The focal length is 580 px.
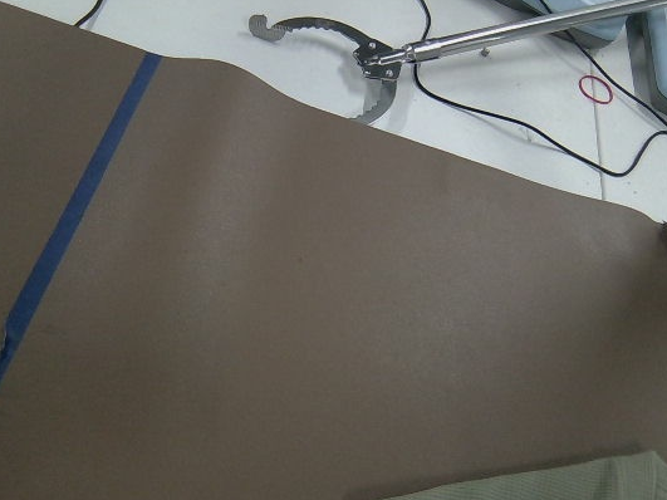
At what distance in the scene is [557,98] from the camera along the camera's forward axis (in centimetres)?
64.3

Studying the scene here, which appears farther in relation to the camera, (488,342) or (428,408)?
(488,342)

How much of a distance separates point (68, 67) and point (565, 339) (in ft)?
1.10

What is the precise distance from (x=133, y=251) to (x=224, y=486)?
0.412 ft

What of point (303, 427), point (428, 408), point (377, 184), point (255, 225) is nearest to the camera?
point (303, 427)

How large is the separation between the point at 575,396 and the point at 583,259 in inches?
3.81

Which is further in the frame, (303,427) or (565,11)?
(565,11)

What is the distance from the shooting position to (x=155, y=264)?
297 millimetres

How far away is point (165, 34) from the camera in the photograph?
525 mm

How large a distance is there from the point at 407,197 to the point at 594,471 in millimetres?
185

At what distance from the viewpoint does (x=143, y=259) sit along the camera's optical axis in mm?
296

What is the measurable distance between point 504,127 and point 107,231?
0.43m

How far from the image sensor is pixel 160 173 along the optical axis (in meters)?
0.33

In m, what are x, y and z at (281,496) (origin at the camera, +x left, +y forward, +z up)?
(0.023, 0.257, -0.110)

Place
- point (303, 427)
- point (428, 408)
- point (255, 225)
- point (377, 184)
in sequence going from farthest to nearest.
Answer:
point (377, 184), point (255, 225), point (428, 408), point (303, 427)

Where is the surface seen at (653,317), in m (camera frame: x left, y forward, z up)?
(-0.202, 0.375, -0.043)

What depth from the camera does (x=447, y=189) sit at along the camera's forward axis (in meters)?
0.38

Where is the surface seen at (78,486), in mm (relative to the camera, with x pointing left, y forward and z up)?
(106, 235, -98)

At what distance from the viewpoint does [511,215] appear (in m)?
0.39

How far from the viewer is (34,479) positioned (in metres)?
0.23

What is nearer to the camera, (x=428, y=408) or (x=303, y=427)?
(x=303, y=427)

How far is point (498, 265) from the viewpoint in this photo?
1.183ft
